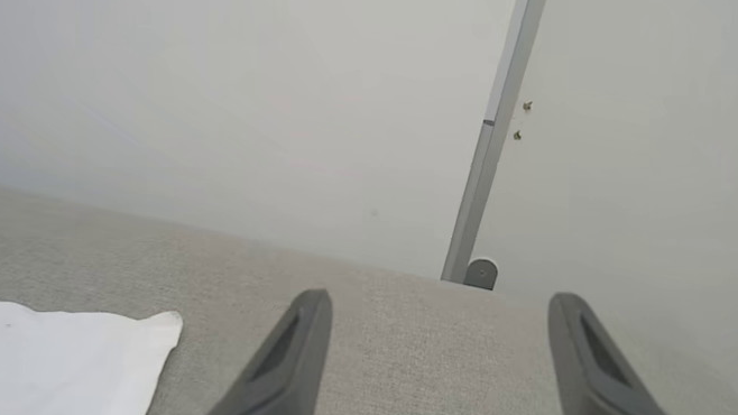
Input: Depth of point (x=644, y=49) from the viewer, in m?
Output: From the look of it, point (x=644, y=49) is 0.574 metres from the camera.
Input: What depth would a depth sensor at the camera report for point (x=241, y=17), in m?
Output: From where the picture was taken, point (x=241, y=17) is about 0.578 metres away.
Input: Who's farther from the camera here, point (x=491, y=340) or point (x=694, y=97)?
Output: Comparing how far point (x=491, y=340) and point (x=694, y=97) are from the camera, the farther is point (x=694, y=97).
Input: Estimate the distance from the camera to point (x=554, y=274). Give it in m.
Output: The distance between the lens and point (x=554, y=274) is 0.717 metres.
Input: Next, the distance between point (x=694, y=97) and point (x=554, y=274). Give it in m.
Output: Point (x=694, y=97) and point (x=554, y=274) sit about 0.280 metres from each other.
Input: Tell me how far into the scene point (x=480, y=132) sits, measured from the camera. Give it in m.
Output: Measured from the camera, point (x=480, y=132) is 0.623 metres away.
Input: Find the distance between point (x=295, y=215) and the camera. Give it in m.
Output: The image puts point (x=295, y=215) at a depth of 0.668 metres.
